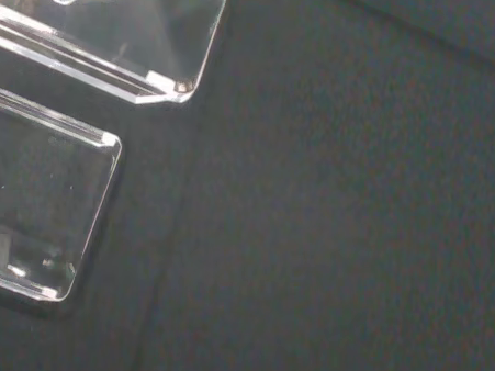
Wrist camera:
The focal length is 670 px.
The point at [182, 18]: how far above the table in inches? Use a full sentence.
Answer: The point at [182, 18] is 7.4 inches above the table.
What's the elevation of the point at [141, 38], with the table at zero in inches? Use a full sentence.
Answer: Relative to the table, the height of the point at [141, 38] is 7.4 inches.
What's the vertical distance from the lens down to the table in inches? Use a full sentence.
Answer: The lens's height over the table is 12.8 inches.
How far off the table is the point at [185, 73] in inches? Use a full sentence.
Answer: Relative to the table, the height of the point at [185, 73] is 7.4 inches.
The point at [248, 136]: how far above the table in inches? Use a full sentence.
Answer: Relative to the table, the height of the point at [248, 136] is 0.0 inches.
